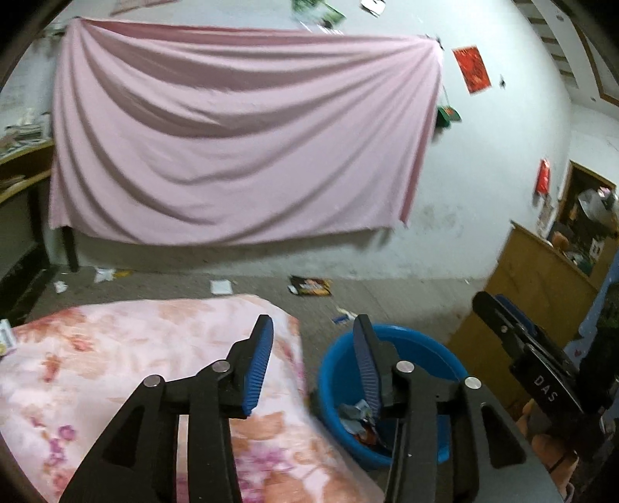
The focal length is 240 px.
Is pixel (191, 135) less than 2000 mm away from where the picture was taken? yes
Ranking pixel (430, 342) and pixel (253, 223) by distance from the camera, which comes out farther? Tell me briefly. The farther one is pixel (253, 223).
In three-dimensional space, how far apart are pixel (430, 342) and pixel (253, 223) in mm? Tell me briefly. My estimate is 797 mm.
